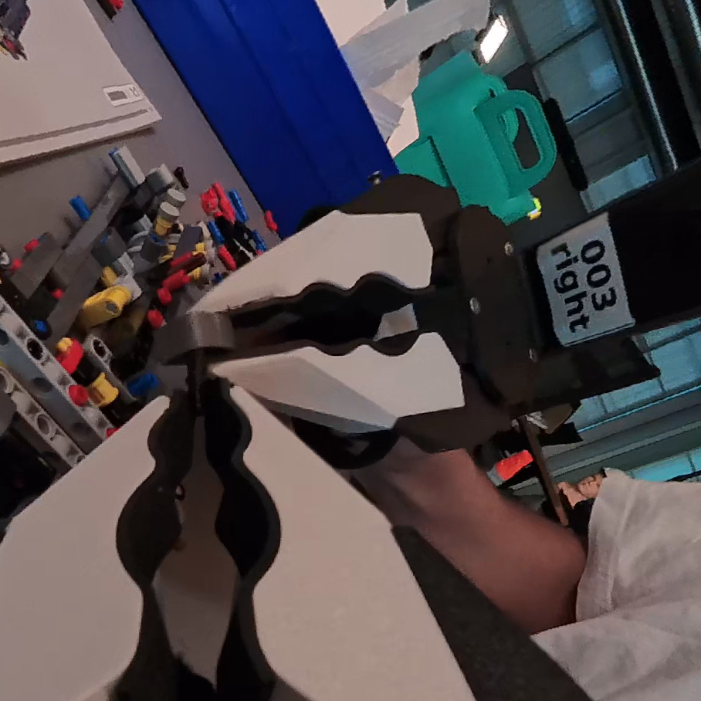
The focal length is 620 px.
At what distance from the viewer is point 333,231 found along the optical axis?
0.185m

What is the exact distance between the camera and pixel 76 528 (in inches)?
3.32

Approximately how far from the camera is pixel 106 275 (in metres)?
0.237

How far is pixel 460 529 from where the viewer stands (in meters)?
0.375

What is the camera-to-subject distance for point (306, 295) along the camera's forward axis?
0.560 feet

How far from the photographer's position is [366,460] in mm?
222

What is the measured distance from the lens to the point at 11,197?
217mm
